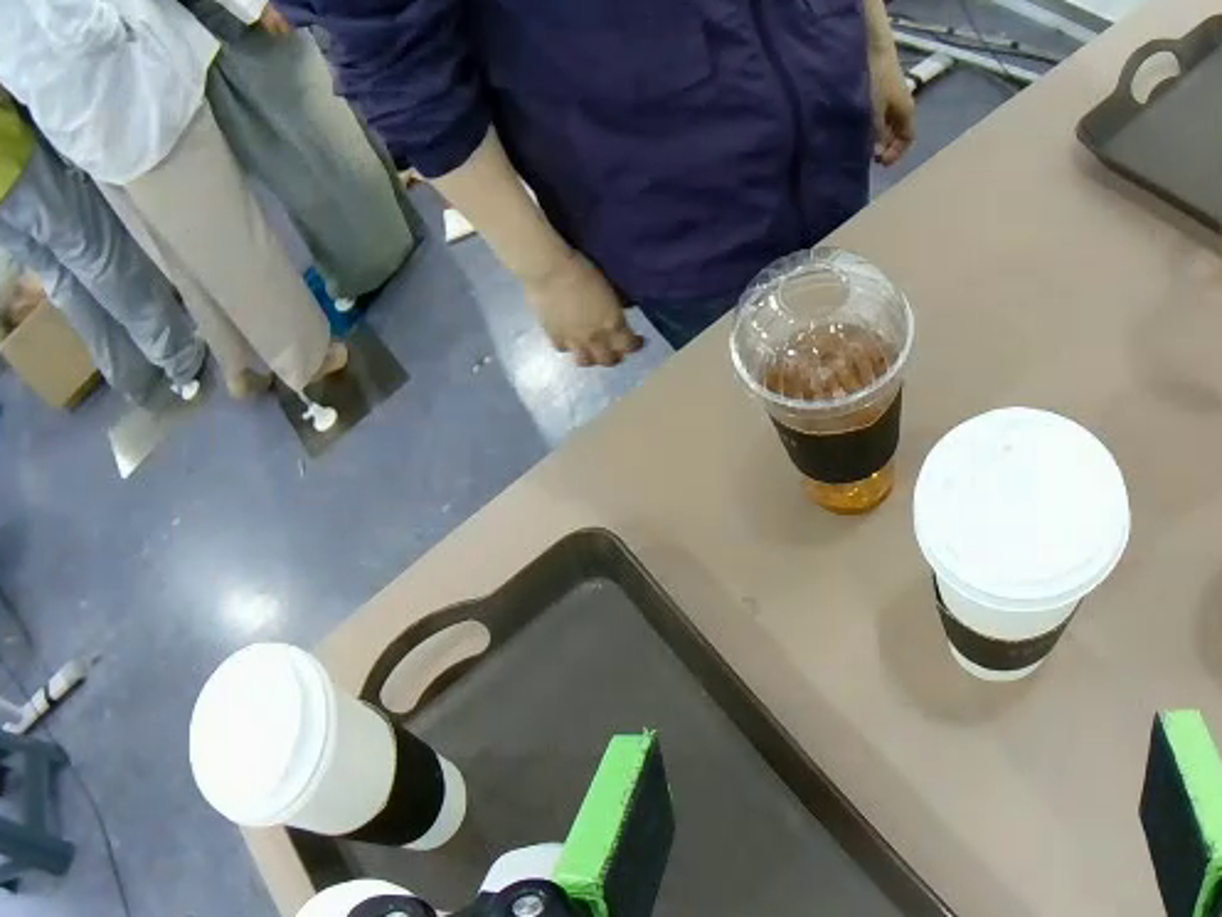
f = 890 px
A point one quarter of the way from the iced coffee cup near x=824, y=329 toward the white cup near x=1021, y=491 lies on which side of the iced coffee cup near x=824, y=329, left or right?
=> Right.
If this image were mirrored left-to-right, would the iced coffee cup near x=824, y=329 then be to the left or right of the white cup near x=1021, y=491?
=> Right.
